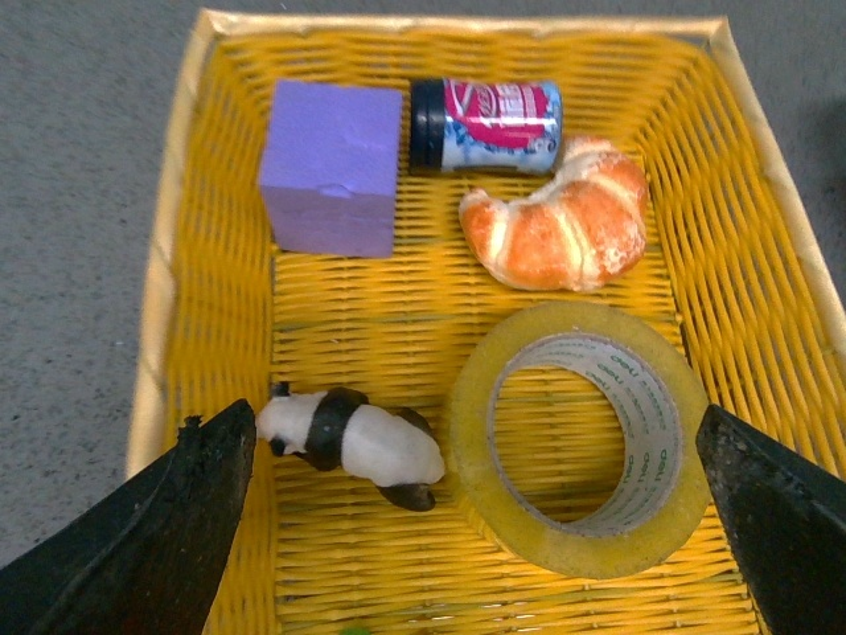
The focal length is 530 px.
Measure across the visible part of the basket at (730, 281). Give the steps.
Physical size ≈ 28.6 cm
Edges: (153, 242), (816, 243)
Size in pixels = √((816 − 153)² + (243 − 242)²) = 663 px
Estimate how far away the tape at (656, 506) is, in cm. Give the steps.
Physical size ≈ 10.8 cm
Edges: (578, 303), (578, 576)
Size in pixels = 576 − 303 = 273 px
Distance from the camera = focal length × physical size / size in pixels = 530 × 10.8 / 273 = 21.0 cm
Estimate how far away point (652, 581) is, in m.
0.24
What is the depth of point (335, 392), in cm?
21.6
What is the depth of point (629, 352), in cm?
22.3
